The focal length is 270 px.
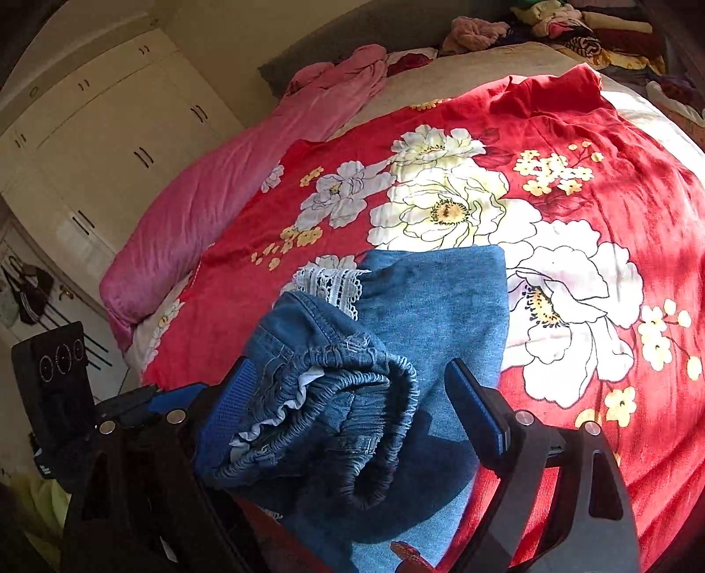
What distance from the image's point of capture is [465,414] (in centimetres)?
9.0

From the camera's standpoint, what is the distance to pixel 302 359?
0.129 meters

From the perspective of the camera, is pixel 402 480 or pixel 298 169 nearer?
pixel 402 480

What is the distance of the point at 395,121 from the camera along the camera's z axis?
44.5 cm

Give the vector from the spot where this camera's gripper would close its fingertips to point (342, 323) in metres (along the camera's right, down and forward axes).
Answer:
(-0.006, -0.015, 0.042)

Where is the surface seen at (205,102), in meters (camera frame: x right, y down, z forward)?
(-1.516, -1.964, 2.028)

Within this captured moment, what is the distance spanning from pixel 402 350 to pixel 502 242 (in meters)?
0.119

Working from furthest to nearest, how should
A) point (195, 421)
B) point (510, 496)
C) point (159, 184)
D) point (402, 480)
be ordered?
1. point (159, 184)
2. point (402, 480)
3. point (195, 421)
4. point (510, 496)

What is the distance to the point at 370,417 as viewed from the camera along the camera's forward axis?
0.127 m

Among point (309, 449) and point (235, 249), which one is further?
point (235, 249)

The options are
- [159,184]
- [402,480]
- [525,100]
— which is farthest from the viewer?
[159,184]

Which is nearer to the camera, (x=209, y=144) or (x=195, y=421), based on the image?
(x=195, y=421)

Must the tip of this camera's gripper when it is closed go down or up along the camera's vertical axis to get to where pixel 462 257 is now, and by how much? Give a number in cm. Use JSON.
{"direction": "up", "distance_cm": 5.7}

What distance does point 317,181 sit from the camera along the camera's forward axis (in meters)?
0.427

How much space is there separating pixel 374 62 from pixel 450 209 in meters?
1.522

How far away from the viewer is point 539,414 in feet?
0.363

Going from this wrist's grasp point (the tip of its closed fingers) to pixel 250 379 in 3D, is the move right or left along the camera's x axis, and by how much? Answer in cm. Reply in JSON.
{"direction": "left", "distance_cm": 4.5}

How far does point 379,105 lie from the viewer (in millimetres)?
769

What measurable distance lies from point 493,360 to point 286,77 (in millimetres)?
2506

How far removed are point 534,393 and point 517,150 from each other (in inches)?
11.26

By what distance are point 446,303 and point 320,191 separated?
316mm

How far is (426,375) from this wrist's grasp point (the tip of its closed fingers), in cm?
5.4

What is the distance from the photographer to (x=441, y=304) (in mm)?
163

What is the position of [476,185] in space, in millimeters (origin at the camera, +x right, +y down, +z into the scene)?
(134, -111, 251)

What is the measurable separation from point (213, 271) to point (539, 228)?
0.547m

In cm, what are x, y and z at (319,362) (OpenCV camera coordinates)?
(-1.5, 3.5, 12.7)

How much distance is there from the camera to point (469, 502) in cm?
9.9
